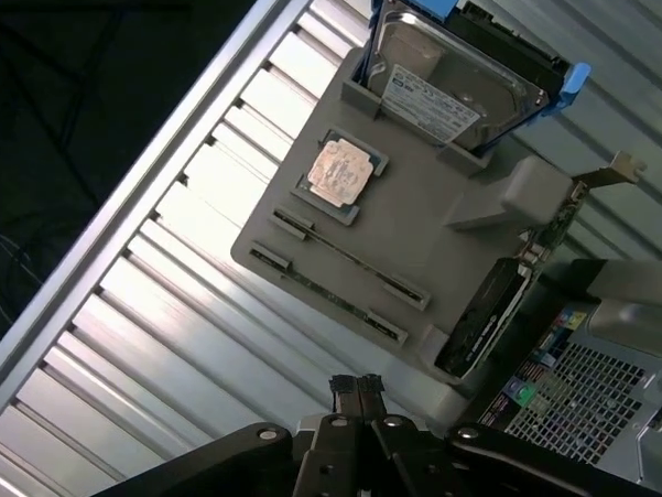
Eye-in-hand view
**Question:** Let me know the depth of the expansion card @ (486, 320).
**Answer:** approximately 11.4 in

**Question:** Which is closer to the camera if you compare the surface at (56, 151) and the surface at (301, 153)?
**Answer:** the surface at (301, 153)

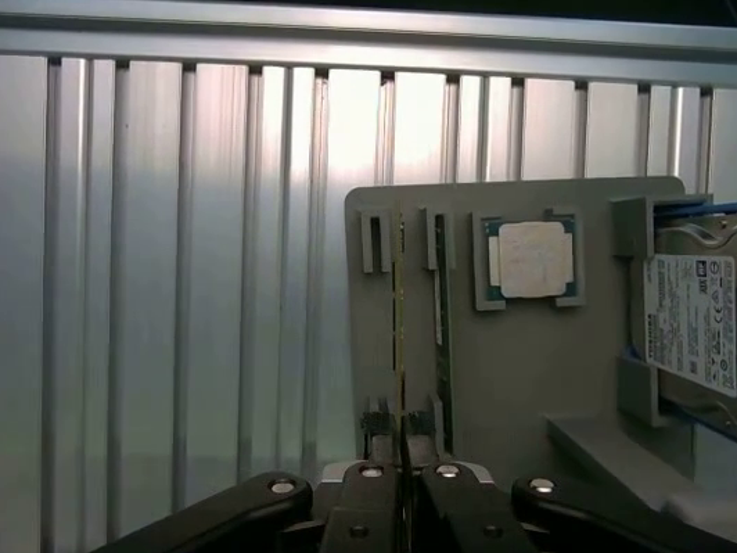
**Question:** Let me know the depth of the surface at (563, 47).
**Answer:** approximately 12.9 in

**Question:** Which is closer to the camera if you compare the hard drive @ (725, 337) and the surface at (683, 144)?
**Answer:** the hard drive @ (725, 337)

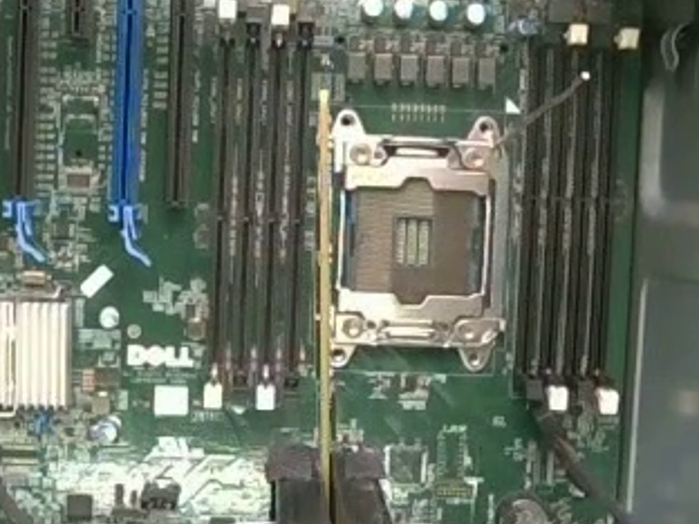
**Question:** Let me know the depth of the empty CPU socket @ (417, 245).
**Answer:** approximately 14.1 in

